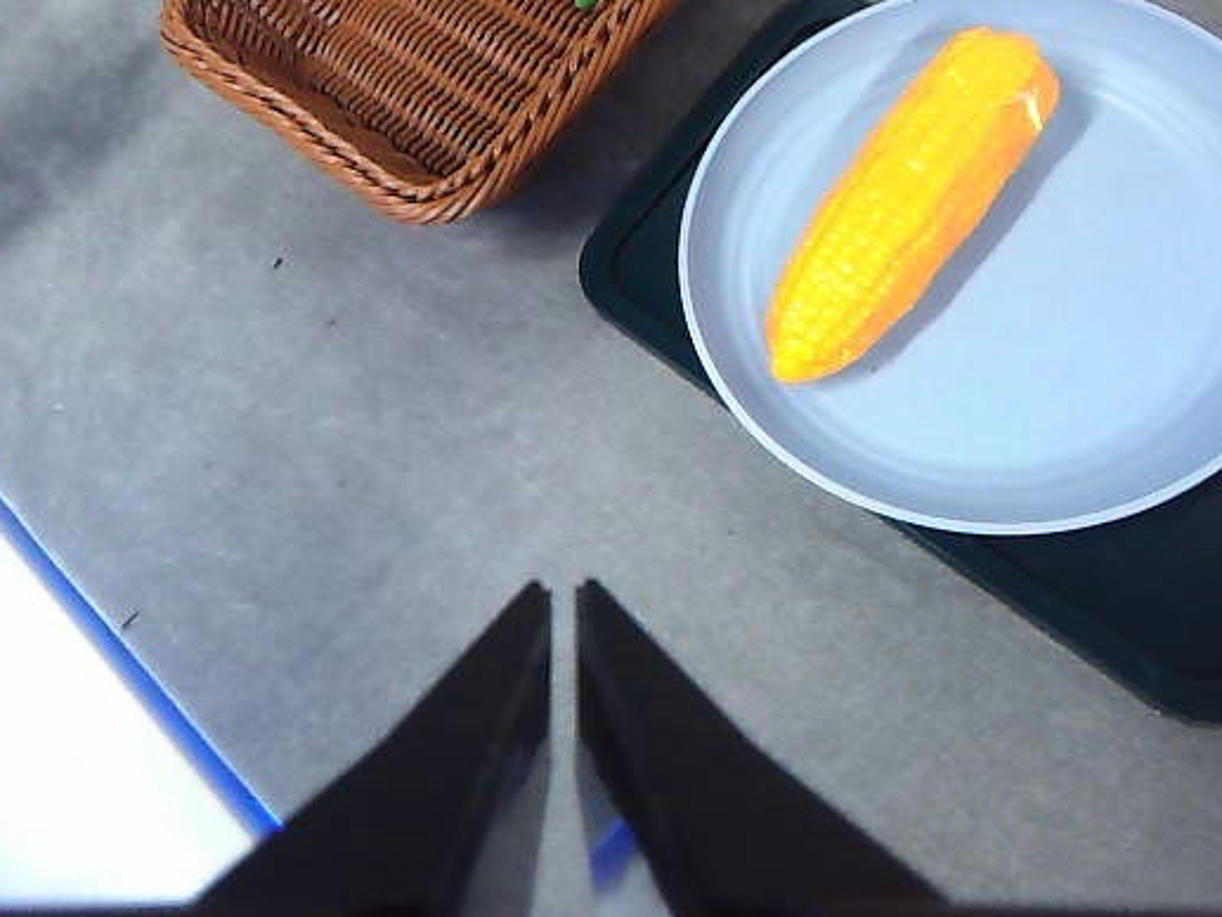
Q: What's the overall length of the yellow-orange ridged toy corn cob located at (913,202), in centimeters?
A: 13 centimeters.
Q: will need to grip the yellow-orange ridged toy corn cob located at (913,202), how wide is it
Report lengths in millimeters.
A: 42 millimeters.
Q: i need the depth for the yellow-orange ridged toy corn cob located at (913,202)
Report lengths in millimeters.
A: 337 millimeters.
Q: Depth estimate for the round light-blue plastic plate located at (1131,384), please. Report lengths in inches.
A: 13 inches.
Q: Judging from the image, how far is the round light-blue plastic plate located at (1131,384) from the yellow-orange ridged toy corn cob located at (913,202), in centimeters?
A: 9 centimeters.
